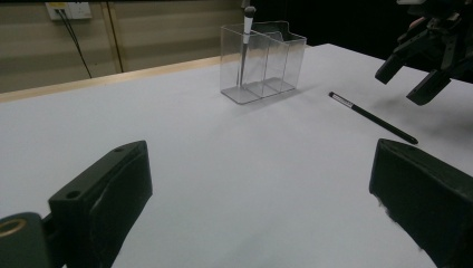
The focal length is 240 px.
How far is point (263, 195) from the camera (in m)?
0.223
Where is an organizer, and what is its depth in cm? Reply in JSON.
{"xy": [270, 57], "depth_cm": 34.6}
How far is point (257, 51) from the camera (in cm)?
32.7
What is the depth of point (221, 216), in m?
0.202
